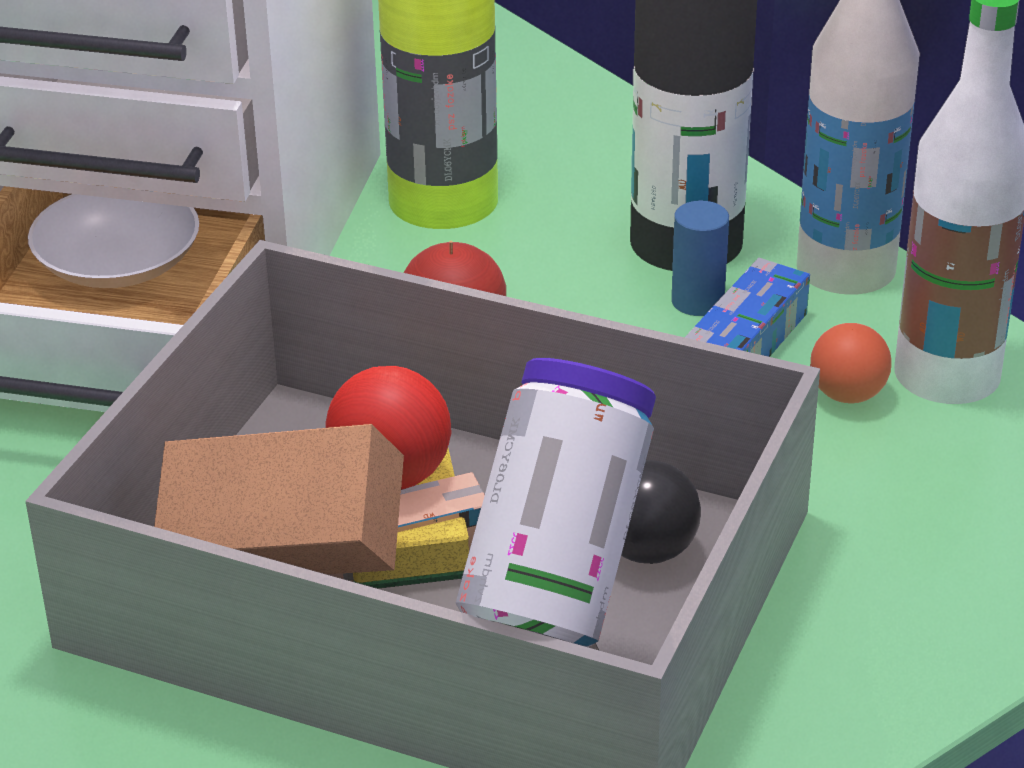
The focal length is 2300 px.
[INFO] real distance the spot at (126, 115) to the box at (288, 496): 0.37 m
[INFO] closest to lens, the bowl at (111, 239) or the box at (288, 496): The box
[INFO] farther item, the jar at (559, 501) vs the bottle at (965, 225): The bottle
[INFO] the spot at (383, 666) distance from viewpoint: 1.32 m
